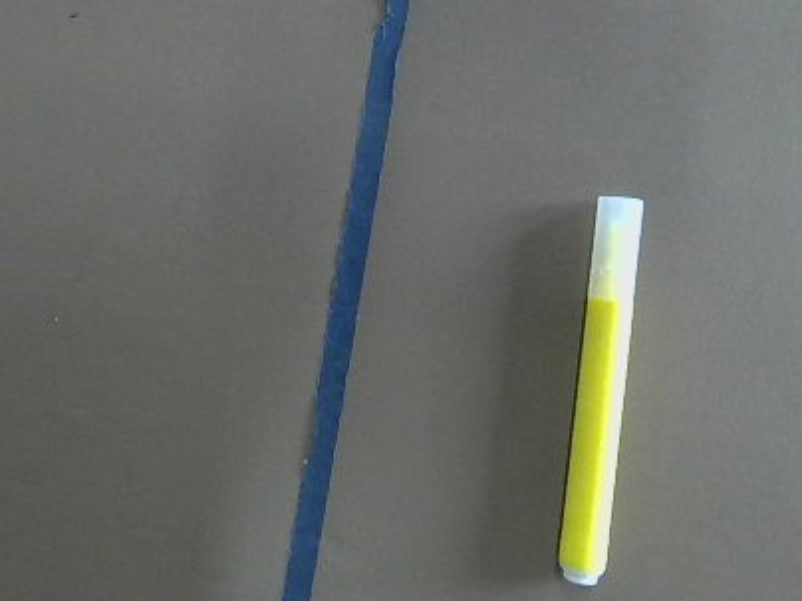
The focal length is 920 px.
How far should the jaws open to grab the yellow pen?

About 1.6 centimeters.

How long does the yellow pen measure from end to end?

About 13.4 centimeters.

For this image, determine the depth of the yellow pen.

About 31.5 centimeters.

